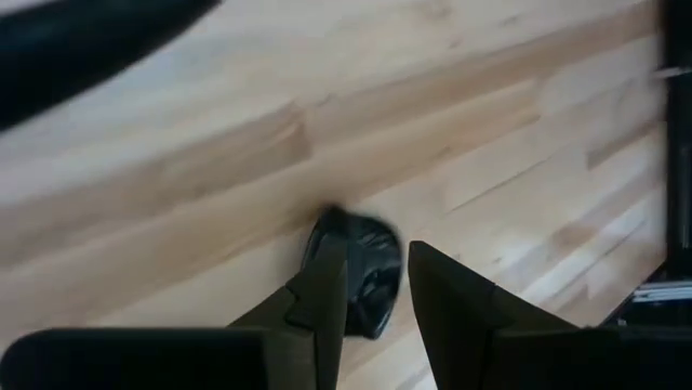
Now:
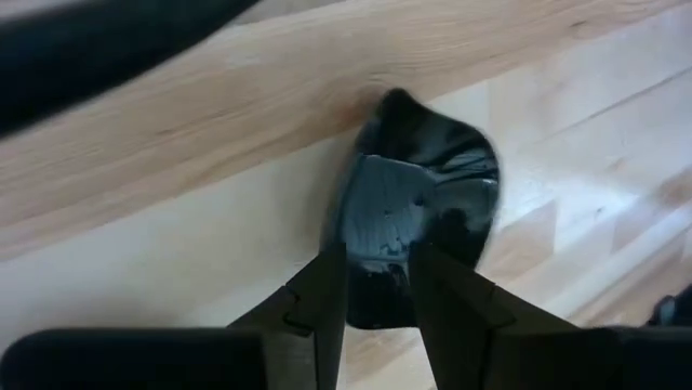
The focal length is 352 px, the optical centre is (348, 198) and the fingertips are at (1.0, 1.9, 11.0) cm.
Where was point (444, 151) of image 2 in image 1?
[362, 233]
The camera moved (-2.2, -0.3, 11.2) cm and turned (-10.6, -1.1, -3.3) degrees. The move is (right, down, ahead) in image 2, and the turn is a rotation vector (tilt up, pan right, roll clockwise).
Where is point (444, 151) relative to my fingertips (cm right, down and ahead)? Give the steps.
In image 1: (362, 233)
Lens distortion: small
Without the rotation = (362, 233) rotated by (10.6, 1.1, 3.3) degrees = (369, 169)
Shift in x = 369 − 444 = -75 px
Pixels from centre = 369 − 348 = 21 px
Depth = (focal length × move right − pixels from centre × move ahead) ÷ shift = (352 × (-2.2) − 21 × 11.2) ÷ (-75) = (-774.4 − 235.2) ÷ (-75) = -1009.6 ÷ (-75) = 13.5 cm
Right of the camera = (x − centre x) × depth ÷ focal length = (444 − 348) × 13.5 ÷ 352 = 3.7 cm
Down from the camera = (y − centre y) × depth ÷ focal length = (151 − 198) × 13.5 ÷ 352 = -1.8 cm
From the fingertips = (right, down, depth) − fingertips = (3.7, -1.8, 13.5) − (1.0, 1.9, 11.0) = (2.7, -3.7, 2.5) cm
Between the fingers? no
